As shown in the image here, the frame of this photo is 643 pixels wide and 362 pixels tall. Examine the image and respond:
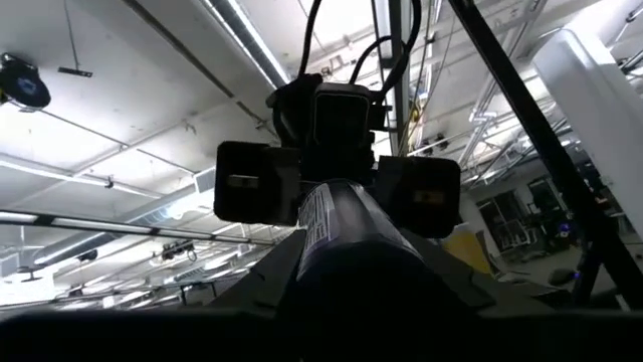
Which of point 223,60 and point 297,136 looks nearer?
point 297,136

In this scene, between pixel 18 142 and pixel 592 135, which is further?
pixel 592 135

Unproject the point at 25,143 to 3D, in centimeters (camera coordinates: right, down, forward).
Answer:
(-260.8, -35.5, 281.0)

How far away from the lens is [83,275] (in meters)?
5.106

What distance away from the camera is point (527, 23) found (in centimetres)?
326.2

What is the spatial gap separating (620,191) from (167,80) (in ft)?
14.794

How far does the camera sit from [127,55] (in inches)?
95.78

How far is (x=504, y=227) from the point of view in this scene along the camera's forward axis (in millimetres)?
4966

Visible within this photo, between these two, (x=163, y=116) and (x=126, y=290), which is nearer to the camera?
(x=163, y=116)

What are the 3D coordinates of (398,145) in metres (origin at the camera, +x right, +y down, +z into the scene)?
(0.847, -0.444, 3.738)

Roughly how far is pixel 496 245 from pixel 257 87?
415.4 centimetres

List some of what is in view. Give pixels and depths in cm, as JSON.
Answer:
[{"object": "bottle", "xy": [342, 236], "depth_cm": 7.3}]

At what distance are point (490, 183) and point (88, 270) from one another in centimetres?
655.2

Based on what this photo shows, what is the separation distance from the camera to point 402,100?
291.5cm

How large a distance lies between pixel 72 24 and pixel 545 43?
460.7cm

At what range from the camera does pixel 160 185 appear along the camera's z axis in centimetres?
409.8

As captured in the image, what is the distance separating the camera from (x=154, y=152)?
3535 mm

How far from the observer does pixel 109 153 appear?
10.805 feet
